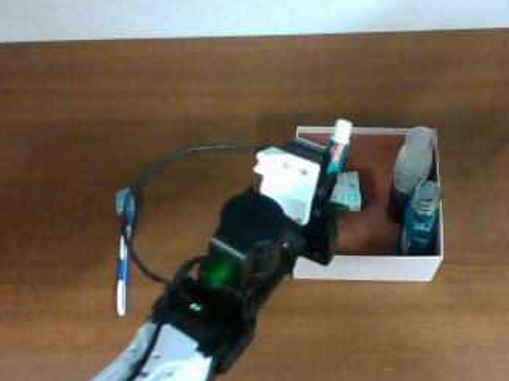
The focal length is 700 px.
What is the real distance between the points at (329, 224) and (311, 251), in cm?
5.3
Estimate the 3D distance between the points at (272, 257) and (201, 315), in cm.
7.9
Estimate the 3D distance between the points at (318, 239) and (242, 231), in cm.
14.1
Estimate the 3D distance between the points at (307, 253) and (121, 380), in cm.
26.4
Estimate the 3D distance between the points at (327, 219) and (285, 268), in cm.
6.3
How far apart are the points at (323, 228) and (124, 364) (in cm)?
24.2
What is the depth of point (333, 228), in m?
0.676
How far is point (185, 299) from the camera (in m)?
0.608
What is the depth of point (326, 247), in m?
0.697
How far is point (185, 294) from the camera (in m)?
0.614
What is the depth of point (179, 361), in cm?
54.8
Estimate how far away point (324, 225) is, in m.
0.676
